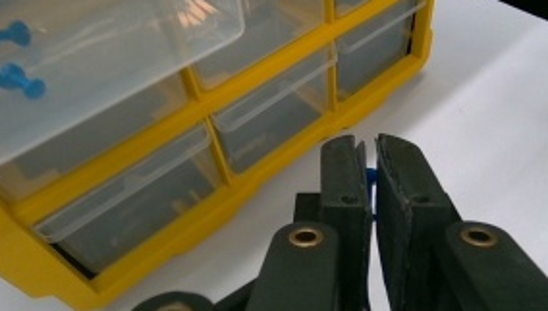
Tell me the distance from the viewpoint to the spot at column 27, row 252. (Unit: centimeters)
24.7 cm

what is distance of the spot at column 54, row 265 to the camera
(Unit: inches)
10.4 in

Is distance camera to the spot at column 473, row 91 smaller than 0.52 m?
Yes

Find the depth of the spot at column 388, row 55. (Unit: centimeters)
40.6 cm

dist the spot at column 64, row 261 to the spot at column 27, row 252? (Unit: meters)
0.031 m

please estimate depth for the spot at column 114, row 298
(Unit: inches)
12.8 in

